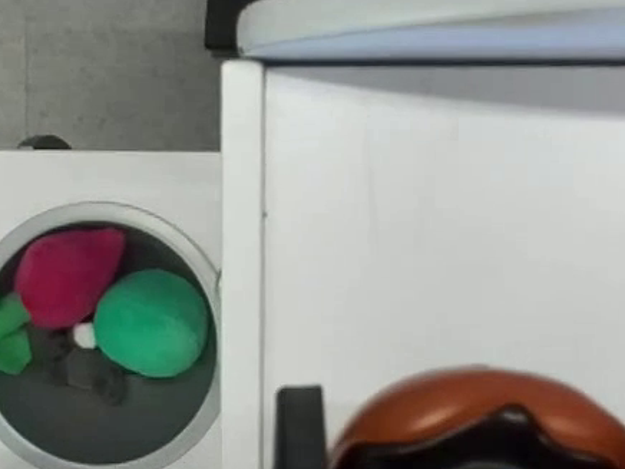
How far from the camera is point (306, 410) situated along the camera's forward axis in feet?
0.492

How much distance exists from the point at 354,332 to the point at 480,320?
0.027m

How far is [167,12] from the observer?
1.076 meters

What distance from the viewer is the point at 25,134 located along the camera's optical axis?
1083 millimetres

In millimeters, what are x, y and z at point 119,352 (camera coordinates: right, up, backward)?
(-117, -72, -636)

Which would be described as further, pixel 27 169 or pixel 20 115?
pixel 20 115

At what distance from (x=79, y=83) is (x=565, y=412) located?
0.971 metres

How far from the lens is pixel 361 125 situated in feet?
0.747

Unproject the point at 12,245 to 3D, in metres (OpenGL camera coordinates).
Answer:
(-0.177, -0.007, -0.624)

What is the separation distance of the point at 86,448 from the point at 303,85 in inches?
17.87

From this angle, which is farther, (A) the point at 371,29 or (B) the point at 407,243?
(B) the point at 407,243

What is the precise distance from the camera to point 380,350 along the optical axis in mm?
227

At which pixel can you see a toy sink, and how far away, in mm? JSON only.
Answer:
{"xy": [92, 413], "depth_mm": 646}

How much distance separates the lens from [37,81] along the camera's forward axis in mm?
1084

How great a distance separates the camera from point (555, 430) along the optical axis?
16.5 centimetres

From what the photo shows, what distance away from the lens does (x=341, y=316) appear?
22.7 centimetres

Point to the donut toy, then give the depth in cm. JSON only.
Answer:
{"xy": [496, 399], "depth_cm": 16.9}
